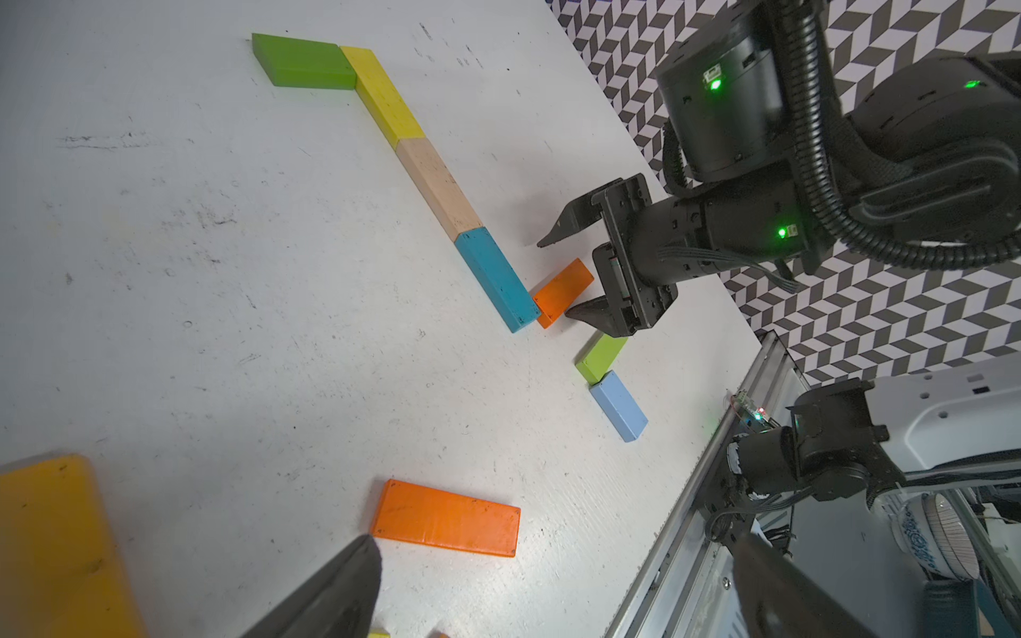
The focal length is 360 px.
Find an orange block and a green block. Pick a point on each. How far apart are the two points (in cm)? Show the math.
Orange block: at (420, 514), depth ≈ 21.0 cm
Green block: at (299, 63), depth ≈ 27.3 cm
Gap in the image plane ≈ 31.6 cm
Depth gap = 27.3 − 21.0 = 6.3 cm
Straight-line distance = √(gap in the image plane² + depth gap²) = √(31.6² + 6.3²) = 32.2 cm
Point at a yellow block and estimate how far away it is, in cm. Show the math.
Pixel: (391, 114)
Edge pixels: (348, 46), (406, 138)
Size in pixels = √((406 − 348)² + (138 − 46)²) = 109 px
True size ≈ 8.9 cm
Depth = focal length × true size / size in pixels = 360 × 8.9 / 109 = 29.4 cm
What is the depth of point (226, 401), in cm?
18.8
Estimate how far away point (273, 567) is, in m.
0.175
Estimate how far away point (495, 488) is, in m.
0.254
